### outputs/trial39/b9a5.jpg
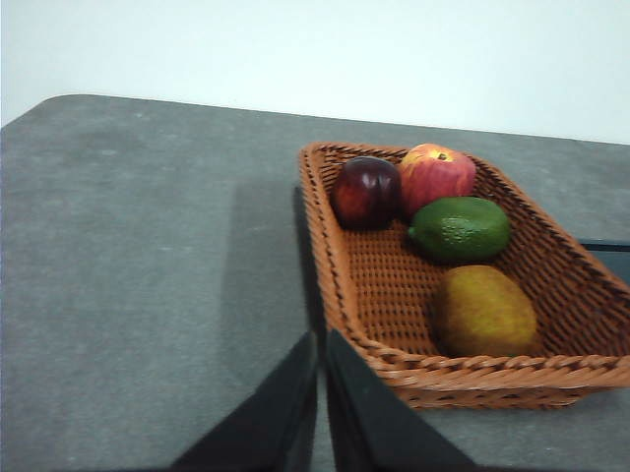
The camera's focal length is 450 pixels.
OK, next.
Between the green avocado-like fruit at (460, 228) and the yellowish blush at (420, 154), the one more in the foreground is the green avocado-like fruit.
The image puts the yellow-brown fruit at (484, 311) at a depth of 262 mm.
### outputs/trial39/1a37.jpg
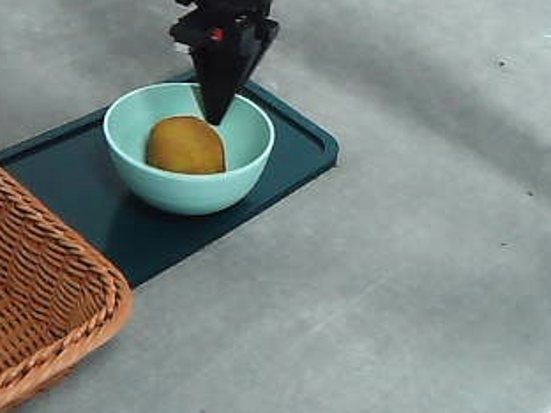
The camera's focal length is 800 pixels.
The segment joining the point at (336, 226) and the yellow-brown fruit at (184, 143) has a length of 130 mm.
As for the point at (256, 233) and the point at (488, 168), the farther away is the point at (488, 168).
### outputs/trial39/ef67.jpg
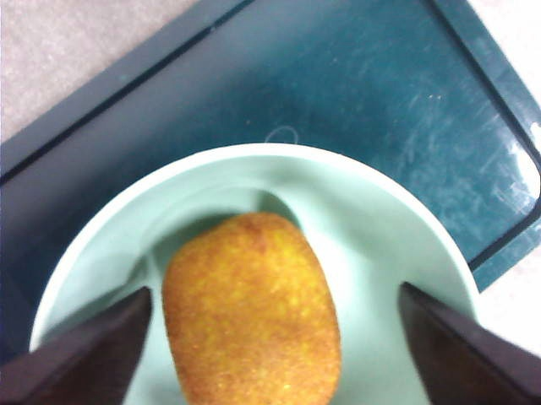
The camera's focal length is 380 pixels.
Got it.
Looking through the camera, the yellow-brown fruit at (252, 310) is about 111 mm away.
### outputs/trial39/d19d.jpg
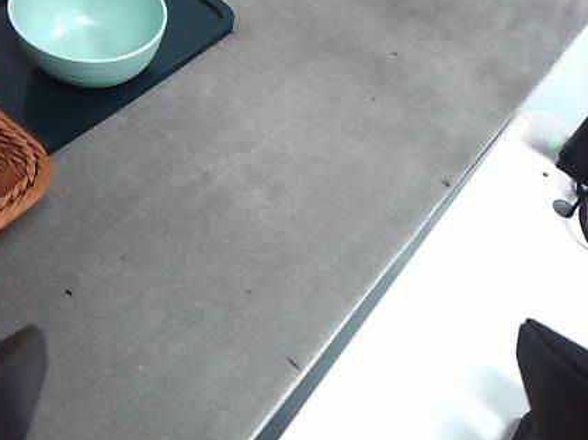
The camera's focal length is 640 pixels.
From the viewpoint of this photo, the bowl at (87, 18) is 548 mm away.
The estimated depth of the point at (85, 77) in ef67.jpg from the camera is 155 mm.
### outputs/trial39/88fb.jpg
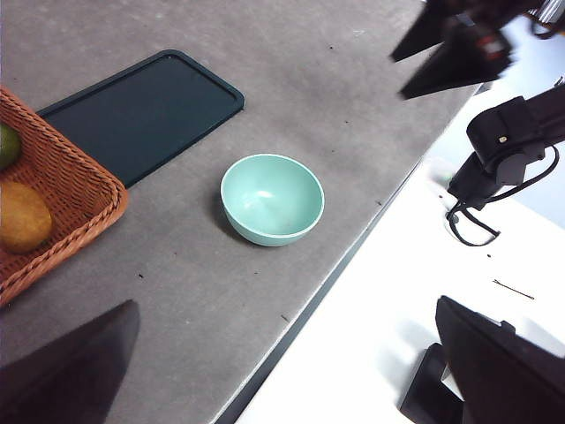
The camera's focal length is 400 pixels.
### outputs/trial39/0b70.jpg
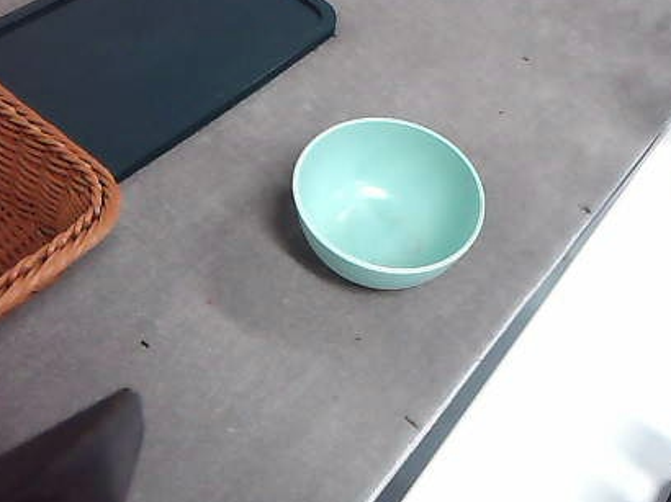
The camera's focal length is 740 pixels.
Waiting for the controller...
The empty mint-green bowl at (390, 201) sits 515 mm from the camera.
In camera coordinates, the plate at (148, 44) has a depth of 569 mm.
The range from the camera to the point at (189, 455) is 409 mm.
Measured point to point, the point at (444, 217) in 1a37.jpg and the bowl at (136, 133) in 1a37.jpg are 247 mm apart.
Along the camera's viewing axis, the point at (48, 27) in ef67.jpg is 154 mm out.
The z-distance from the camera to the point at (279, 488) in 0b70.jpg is 404 mm.
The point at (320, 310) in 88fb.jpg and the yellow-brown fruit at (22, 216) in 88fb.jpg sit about 310 mm from each other.
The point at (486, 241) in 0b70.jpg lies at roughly 512 mm from the camera.
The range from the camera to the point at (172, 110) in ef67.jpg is 156 mm.
